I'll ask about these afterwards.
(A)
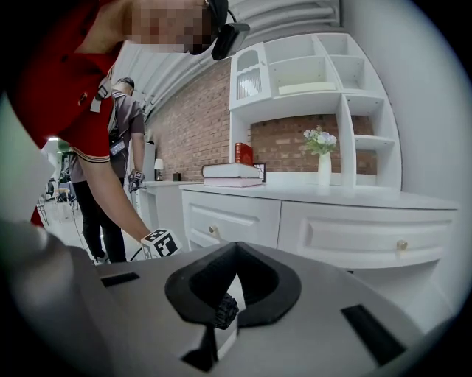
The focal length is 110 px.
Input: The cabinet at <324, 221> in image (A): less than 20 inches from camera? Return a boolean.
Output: True
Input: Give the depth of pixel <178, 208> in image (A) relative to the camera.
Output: ~39.3 inches
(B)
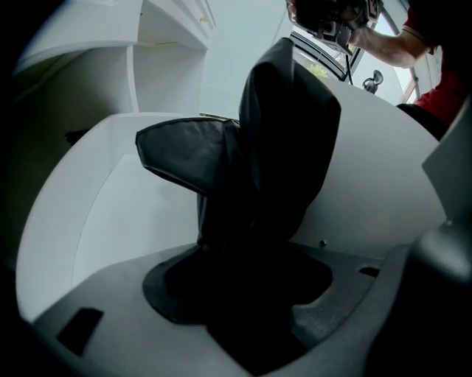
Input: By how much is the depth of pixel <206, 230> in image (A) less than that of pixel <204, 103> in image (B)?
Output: 17.9 inches
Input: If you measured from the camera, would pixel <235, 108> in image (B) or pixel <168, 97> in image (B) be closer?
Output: Pixel <168, 97> in image (B)
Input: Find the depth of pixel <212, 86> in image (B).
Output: ~28.4 inches
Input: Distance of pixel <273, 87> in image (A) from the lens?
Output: ~21.2 inches
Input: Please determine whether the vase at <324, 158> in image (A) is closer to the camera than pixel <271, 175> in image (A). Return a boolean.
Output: True
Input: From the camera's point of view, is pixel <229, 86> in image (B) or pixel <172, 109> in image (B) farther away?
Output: Pixel <229, 86> in image (B)
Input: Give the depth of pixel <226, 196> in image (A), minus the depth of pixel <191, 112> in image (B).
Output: -12.0 inches
